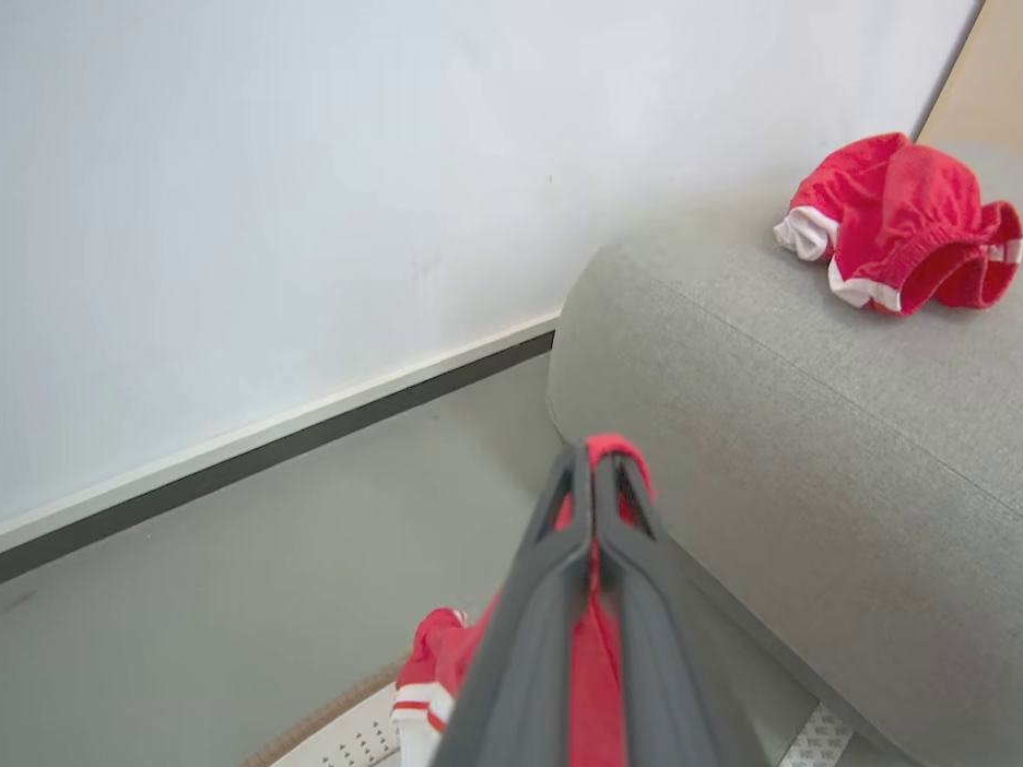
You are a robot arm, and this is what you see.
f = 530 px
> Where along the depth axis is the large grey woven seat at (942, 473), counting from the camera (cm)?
Roughly 35.0 cm
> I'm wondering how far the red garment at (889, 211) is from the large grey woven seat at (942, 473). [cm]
Roughly 19.3 cm
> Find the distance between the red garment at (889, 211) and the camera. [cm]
Roughly 38.4 cm
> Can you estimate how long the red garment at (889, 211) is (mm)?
Roughly 180 mm
